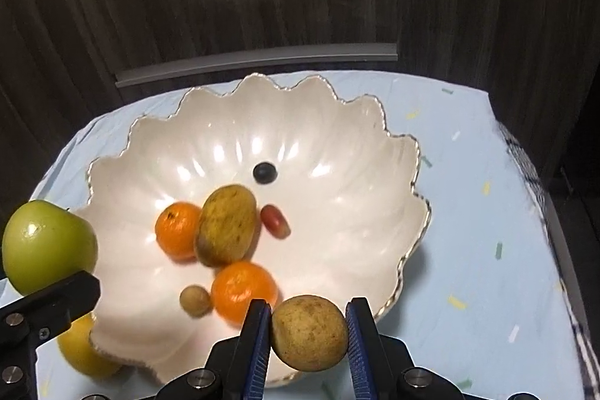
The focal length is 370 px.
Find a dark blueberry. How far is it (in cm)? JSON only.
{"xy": [266, 172], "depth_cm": 32.9}
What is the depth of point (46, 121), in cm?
76.3
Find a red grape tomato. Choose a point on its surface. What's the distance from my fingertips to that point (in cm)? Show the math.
Where the fingertips would meet: at (311, 315), depth: about 12.9 cm
Red grape tomato: at (276, 221), depth: about 28.9 cm
Ahead = object depth - fingertip depth = 28.9 - 12.9 = 16.0 cm
Right of the fingertips: about -2.6 cm
Down from the fingertips: about -3.2 cm
Distance = sqrt(ahead^2 + right^2 + down^2) = sqrt(16.0^2 + (-2.6)^2 + (-3.2)^2) = 16.5 cm
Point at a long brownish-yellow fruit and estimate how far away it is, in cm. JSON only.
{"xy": [227, 234], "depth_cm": 25.6}
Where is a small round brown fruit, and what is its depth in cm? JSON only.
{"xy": [195, 298], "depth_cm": 25.0}
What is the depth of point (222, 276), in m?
0.241
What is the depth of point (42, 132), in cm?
79.5
